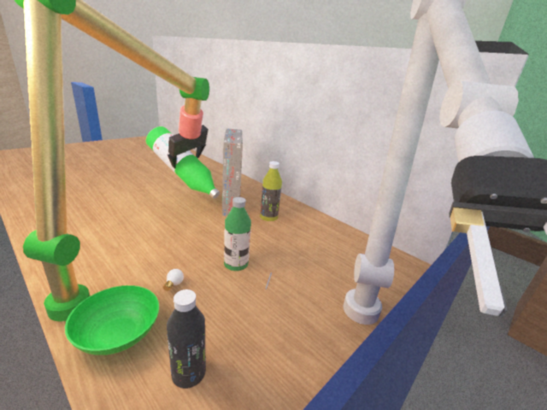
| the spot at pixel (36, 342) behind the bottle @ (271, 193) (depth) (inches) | 22.3 |
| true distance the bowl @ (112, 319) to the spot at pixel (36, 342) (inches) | 54.7 |
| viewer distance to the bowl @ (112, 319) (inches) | 22.4 |
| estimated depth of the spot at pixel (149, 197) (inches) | 41.5 |
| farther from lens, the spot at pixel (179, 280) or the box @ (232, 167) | box @ (232, 167) |
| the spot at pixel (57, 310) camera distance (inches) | 21.4 |
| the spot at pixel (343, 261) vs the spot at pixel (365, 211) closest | spot at pixel (343, 261) |
